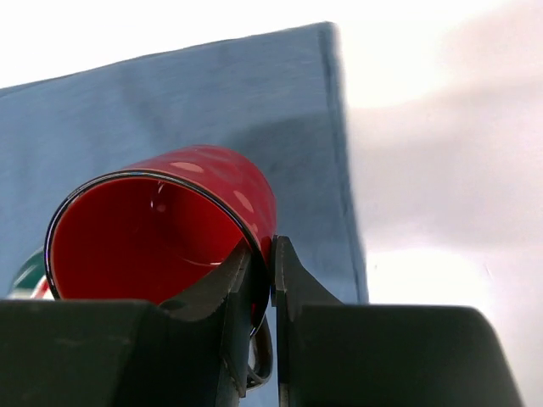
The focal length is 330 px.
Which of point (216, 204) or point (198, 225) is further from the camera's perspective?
point (198, 225)

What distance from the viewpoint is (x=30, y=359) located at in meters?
0.031

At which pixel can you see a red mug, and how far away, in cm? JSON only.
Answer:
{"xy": [169, 229], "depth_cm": 18.3}

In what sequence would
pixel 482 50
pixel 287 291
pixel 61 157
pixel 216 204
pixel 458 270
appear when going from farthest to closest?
pixel 61 157 → pixel 458 270 → pixel 482 50 → pixel 216 204 → pixel 287 291

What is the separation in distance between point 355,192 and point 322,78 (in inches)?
3.20

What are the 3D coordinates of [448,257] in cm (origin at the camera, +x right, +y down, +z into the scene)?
(12.0, 4.0, 23.4)

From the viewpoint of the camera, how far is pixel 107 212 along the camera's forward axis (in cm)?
15.1

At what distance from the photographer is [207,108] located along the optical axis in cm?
23.8

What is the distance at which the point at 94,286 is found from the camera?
0.145 meters

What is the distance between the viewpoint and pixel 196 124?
24.2cm

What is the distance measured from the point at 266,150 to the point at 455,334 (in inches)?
8.38

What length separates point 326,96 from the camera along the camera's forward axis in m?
0.223

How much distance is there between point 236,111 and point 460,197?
0.541ft

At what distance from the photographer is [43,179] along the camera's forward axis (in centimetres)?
27.3

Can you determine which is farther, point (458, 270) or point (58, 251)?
point (458, 270)

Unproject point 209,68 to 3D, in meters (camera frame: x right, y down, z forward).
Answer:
(-0.048, -0.093, 0.232)

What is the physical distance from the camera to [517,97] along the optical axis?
8.08 inches

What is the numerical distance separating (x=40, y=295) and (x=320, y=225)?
254 mm
